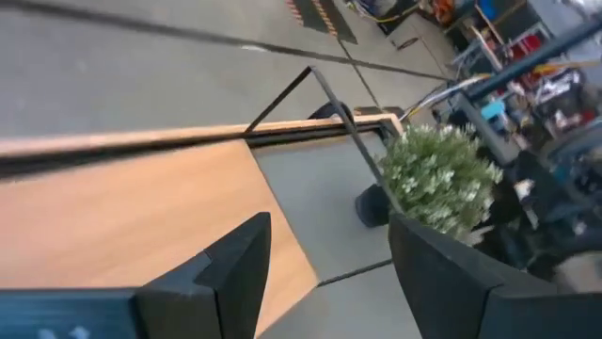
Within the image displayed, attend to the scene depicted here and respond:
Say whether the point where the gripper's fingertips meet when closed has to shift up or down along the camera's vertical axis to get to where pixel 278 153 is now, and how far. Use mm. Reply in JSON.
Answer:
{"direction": "up", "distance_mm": 49}

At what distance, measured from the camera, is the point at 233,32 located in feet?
6.319

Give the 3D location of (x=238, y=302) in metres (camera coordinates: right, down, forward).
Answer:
(-0.015, 0.030, 0.071)

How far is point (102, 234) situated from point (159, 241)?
0.042 metres

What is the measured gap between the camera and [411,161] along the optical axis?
398 millimetres

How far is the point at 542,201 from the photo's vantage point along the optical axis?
491 mm

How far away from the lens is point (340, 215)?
0.500 meters

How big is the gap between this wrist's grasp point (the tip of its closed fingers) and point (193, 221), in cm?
21.1

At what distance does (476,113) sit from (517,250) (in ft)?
1.530

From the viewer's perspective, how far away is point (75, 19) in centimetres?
125.3

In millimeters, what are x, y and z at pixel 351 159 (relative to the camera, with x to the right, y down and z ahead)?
(93, -25, 597)

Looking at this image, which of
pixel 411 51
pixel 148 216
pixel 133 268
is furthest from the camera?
pixel 411 51

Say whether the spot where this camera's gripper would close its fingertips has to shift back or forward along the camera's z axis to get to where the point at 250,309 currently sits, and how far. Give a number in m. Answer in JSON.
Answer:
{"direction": "back", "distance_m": 0.029}

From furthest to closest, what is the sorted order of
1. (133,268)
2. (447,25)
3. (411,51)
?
(411,51)
(447,25)
(133,268)

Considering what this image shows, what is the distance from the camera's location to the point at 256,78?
1.847 meters

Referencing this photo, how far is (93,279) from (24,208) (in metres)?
0.067

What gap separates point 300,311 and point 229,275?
13.33 inches

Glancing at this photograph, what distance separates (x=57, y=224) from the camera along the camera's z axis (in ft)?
0.711

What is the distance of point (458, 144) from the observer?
417mm

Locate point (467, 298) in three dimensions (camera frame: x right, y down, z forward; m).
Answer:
(0.035, 0.026, 0.064)

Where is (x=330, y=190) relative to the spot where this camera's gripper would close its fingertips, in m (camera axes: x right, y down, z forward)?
(0.035, 0.012, 0.403)

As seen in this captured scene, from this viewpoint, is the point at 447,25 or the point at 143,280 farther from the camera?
the point at 447,25

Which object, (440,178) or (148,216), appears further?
(440,178)

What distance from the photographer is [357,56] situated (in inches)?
119.48

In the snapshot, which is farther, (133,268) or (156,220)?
(156,220)

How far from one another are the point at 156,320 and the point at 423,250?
0.067 metres
